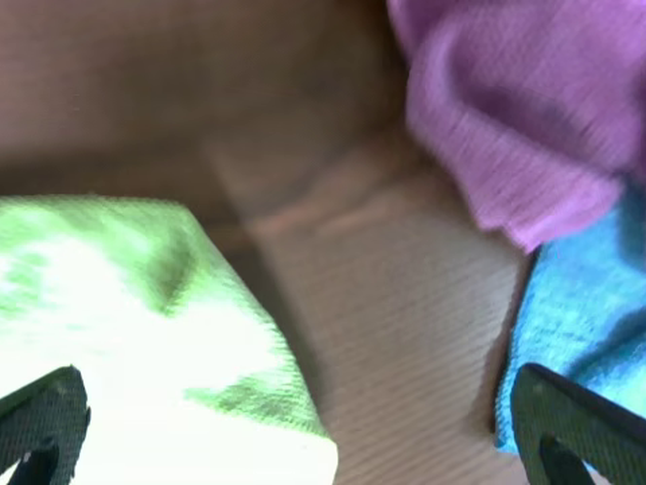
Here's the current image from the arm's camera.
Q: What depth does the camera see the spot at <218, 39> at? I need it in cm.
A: From the viewpoint of this photo, the spot at <218, 39> is 16.1 centimetres away.
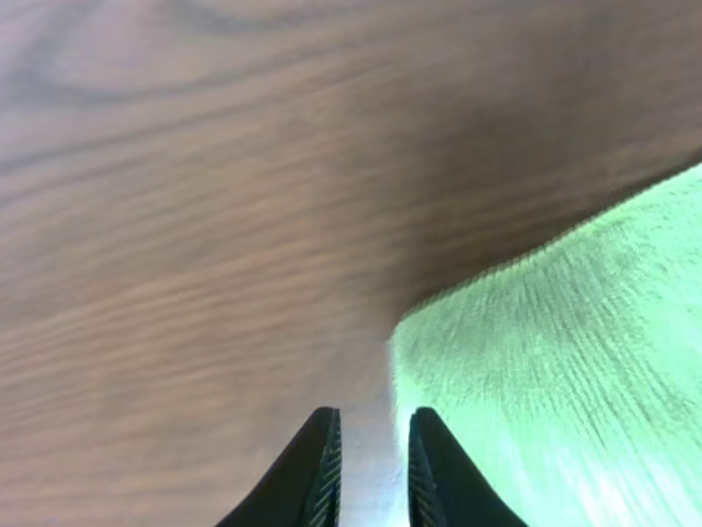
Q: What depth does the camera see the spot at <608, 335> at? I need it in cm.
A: From the viewpoint of this photo, the spot at <608, 335> is 15.0 centimetres away.
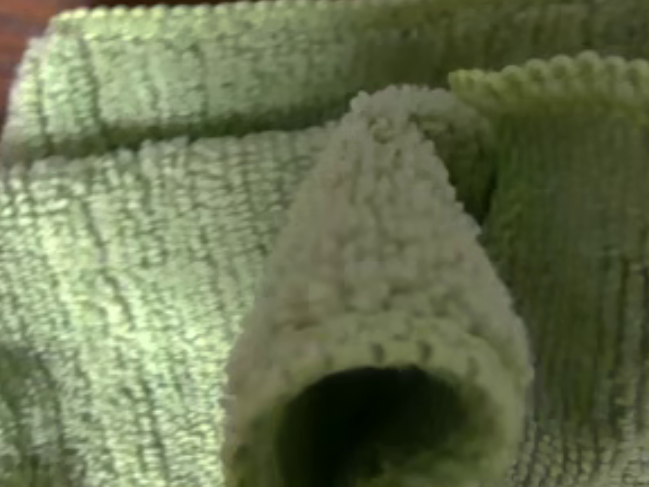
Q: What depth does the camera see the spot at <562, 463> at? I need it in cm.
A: From the viewpoint of this photo, the spot at <562, 463> is 10.8 centimetres away.
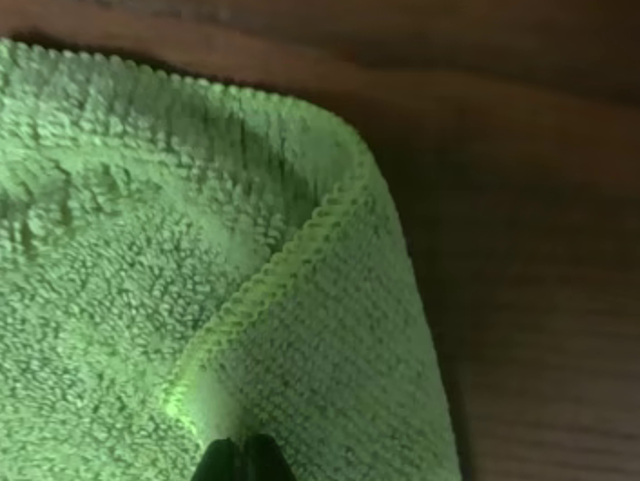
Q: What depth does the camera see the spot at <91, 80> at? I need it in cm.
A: From the viewpoint of this photo, the spot at <91, 80> is 10.8 centimetres away.
